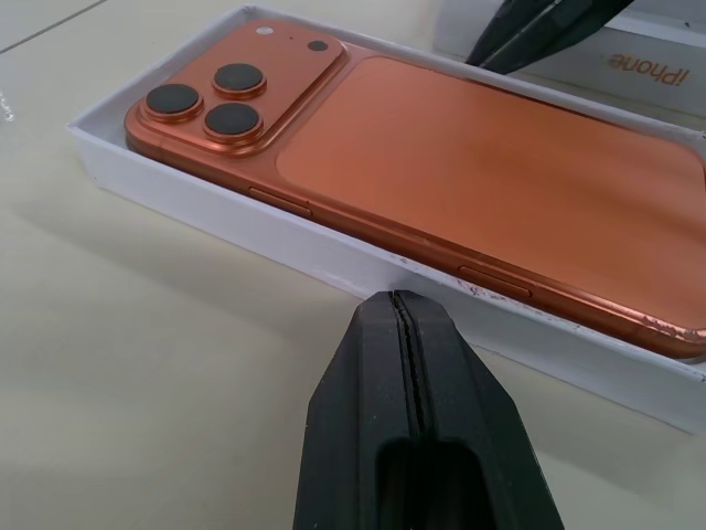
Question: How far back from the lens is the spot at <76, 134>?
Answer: 11.1 cm

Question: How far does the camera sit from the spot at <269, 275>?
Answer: 11.2 cm

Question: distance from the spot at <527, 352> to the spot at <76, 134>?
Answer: 12.4 cm

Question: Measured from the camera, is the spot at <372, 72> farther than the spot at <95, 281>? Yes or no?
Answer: yes

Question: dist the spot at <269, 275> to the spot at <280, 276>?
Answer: 0.3 cm

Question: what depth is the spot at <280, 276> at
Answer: 11.2 cm

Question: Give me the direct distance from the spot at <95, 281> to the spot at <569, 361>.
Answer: 11.4 cm

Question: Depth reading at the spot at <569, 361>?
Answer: 9.4 cm

